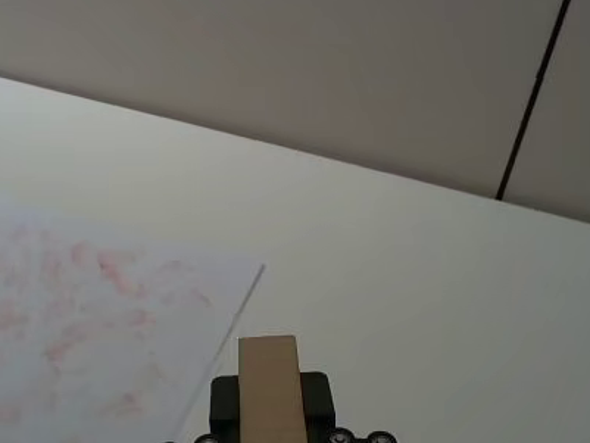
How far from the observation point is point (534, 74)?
39.7cm

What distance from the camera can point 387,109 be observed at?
1.453ft

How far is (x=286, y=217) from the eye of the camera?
401 mm

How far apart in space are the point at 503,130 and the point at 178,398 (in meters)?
0.293

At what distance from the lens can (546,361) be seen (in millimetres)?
314

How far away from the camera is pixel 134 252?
355mm

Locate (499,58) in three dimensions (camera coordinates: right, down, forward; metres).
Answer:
(0.135, -0.108, 0.398)

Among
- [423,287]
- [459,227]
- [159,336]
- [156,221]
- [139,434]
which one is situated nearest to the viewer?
[139,434]

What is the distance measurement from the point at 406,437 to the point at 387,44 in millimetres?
271

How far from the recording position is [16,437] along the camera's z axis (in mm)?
241

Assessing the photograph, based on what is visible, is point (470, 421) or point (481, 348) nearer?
point (470, 421)

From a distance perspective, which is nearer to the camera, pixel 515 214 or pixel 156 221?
pixel 156 221

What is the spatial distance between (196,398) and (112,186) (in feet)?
0.653

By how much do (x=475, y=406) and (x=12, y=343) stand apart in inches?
9.18

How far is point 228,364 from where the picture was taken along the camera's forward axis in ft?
0.952

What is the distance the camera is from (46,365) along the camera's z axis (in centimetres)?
27.5

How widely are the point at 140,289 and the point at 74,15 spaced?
288 millimetres

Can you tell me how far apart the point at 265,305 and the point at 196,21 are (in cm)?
25.0

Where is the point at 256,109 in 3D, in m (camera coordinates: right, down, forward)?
(-0.032, -0.092, 0.480)

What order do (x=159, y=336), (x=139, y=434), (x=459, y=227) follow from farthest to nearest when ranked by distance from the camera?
(x=459, y=227) > (x=159, y=336) > (x=139, y=434)

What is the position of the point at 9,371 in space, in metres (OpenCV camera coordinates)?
(-0.139, 0.073, 0.269)

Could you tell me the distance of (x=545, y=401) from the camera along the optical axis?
0.291 meters

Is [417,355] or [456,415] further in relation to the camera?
[417,355]
